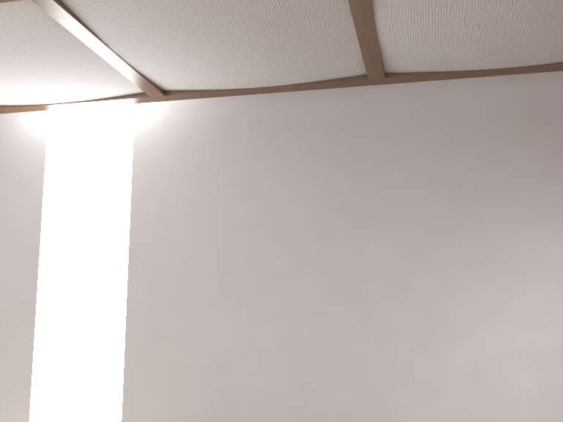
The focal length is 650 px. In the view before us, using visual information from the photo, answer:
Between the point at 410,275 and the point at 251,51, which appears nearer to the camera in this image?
the point at 251,51

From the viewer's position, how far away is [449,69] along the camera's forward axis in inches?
147

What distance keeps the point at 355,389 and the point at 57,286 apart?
7.79 ft

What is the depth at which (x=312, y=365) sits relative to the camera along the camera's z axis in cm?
405

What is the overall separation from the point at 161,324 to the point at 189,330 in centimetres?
21

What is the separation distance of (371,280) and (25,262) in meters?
2.48

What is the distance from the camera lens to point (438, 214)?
4040 millimetres

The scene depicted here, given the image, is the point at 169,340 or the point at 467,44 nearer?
the point at 467,44

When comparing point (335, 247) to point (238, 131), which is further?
point (238, 131)

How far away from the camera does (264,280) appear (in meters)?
4.22

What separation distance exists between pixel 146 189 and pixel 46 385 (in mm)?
1619

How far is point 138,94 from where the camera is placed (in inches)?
165

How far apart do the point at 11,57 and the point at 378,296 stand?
8.32 ft

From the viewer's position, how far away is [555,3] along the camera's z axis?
9.45 feet

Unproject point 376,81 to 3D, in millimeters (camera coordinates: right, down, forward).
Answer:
(565, -776, 3896)

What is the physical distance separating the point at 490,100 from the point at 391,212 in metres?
0.93

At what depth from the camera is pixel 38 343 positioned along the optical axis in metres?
4.56

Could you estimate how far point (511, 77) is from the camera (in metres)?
4.09

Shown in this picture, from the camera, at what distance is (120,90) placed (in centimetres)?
411

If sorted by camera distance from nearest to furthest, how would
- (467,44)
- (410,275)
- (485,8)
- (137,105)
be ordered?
1. (485,8)
2. (467,44)
3. (410,275)
4. (137,105)

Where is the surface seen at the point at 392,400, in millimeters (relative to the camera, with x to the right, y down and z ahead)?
(674, 1155, 3911)

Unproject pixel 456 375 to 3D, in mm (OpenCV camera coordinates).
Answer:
(1045, 983, 3855)

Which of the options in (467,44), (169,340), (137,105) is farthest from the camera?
(137,105)
